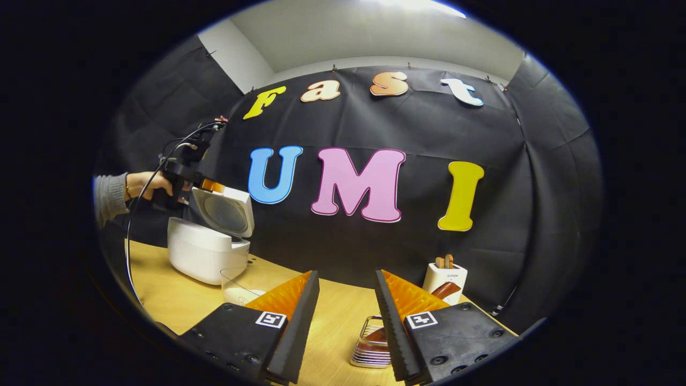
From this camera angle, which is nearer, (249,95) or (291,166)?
(291,166)

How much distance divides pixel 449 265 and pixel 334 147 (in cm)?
68.5

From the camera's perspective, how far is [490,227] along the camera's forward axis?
19.13 inches

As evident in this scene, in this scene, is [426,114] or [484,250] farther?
[426,114]

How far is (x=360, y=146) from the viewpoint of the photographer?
663mm

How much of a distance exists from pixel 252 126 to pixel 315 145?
508mm

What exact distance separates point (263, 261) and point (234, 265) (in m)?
0.383

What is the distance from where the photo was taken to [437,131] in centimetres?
58.8

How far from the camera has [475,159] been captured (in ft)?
1.716

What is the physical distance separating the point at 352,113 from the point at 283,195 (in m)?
0.529

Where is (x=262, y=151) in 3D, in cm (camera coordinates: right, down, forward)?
(-41.4, -26.5, 76.2)

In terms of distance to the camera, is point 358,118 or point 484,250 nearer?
point 484,250

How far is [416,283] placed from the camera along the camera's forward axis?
1.914 feet

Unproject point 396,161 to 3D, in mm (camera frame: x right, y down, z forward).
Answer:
(191, -156, 614)

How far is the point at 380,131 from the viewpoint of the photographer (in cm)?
65.4

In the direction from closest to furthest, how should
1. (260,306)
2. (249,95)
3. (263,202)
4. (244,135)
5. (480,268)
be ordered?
(260,306), (480,268), (263,202), (244,135), (249,95)

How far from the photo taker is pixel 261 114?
86.0 centimetres

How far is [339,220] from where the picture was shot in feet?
2.195

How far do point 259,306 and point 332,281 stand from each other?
0.700 m

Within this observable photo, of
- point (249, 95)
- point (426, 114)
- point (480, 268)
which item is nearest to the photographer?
point (480, 268)

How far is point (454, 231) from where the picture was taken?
549mm

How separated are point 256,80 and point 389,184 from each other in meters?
1.965

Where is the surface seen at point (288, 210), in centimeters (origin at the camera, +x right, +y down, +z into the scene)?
(-25.0, 6.3, 71.7)
